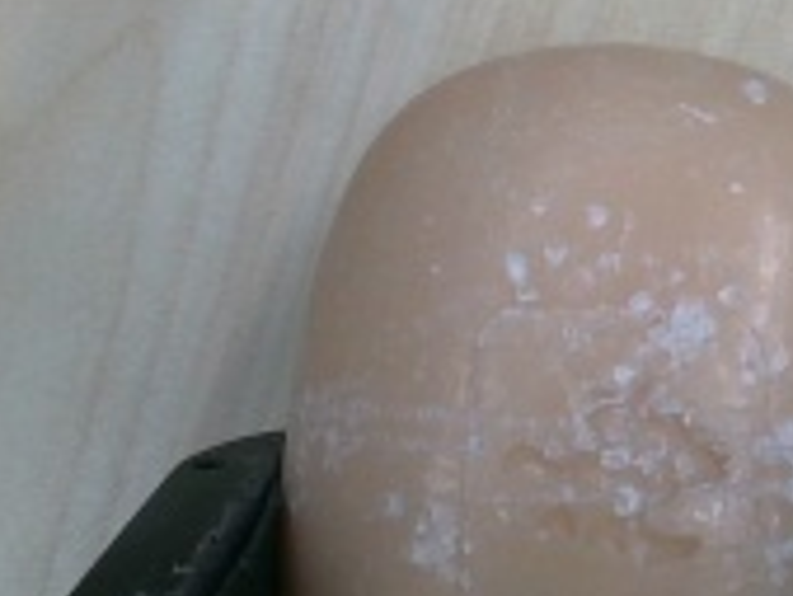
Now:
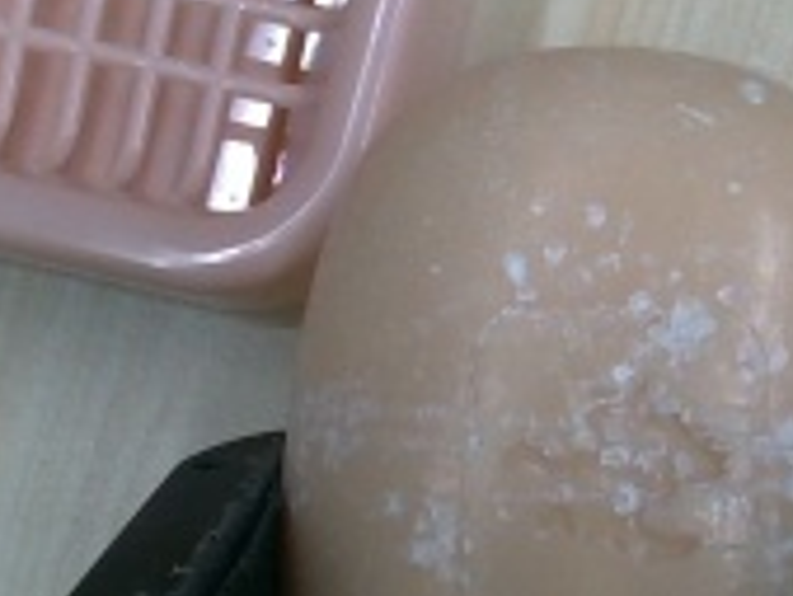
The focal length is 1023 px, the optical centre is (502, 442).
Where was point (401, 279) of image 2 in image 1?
moved
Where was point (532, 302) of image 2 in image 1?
moved
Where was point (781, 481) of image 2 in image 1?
moved
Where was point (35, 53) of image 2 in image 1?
out of view
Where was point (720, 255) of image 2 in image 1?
moved
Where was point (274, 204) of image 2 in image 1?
moved
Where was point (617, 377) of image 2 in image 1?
moved
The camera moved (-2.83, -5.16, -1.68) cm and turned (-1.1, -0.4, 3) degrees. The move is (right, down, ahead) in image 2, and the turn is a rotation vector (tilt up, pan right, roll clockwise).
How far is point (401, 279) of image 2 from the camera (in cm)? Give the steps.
Match in image 1: it moved, so can't triangulate
Depth ≈ 7.9 cm
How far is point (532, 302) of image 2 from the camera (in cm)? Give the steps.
Match in image 1: it moved, so can't triangulate
Depth ≈ 7.6 cm
